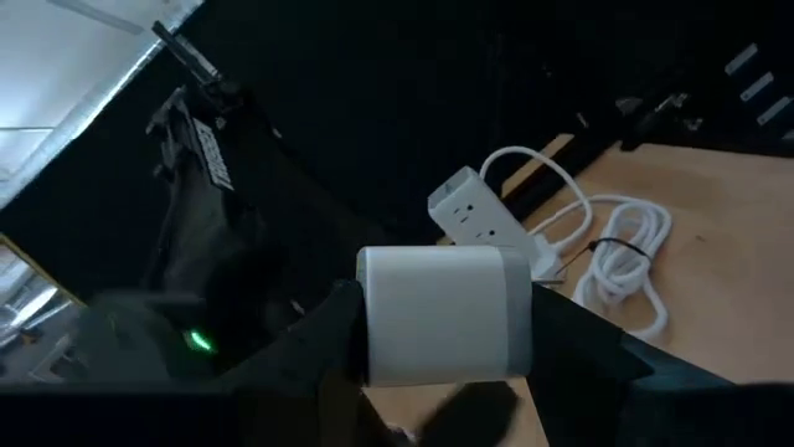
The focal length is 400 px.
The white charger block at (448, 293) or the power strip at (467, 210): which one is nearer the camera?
The white charger block is the nearer one.

